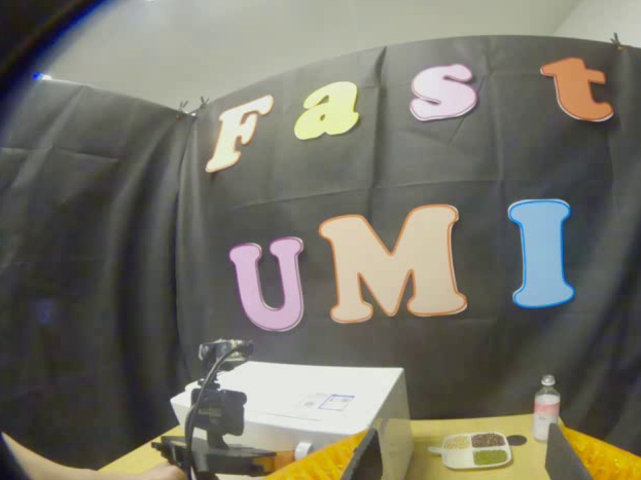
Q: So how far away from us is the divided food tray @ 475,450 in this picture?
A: 0.539 m, roughly.
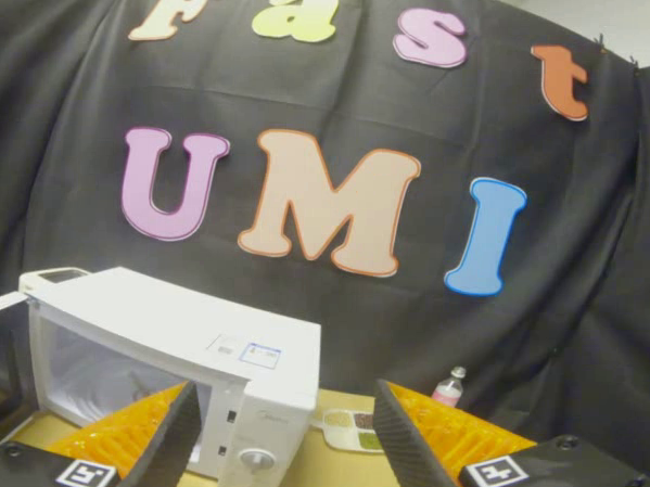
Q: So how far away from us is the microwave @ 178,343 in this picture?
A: 0.405 m, roughly.
